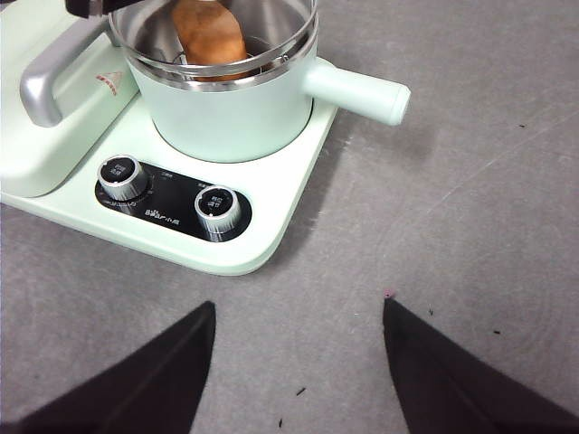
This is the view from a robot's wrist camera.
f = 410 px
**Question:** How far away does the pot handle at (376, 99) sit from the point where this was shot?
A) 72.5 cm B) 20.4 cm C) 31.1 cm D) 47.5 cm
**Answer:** C)

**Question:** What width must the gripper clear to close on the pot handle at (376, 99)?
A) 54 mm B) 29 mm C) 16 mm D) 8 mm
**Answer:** B)

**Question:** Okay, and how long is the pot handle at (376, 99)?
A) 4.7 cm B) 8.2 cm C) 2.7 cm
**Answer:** B)

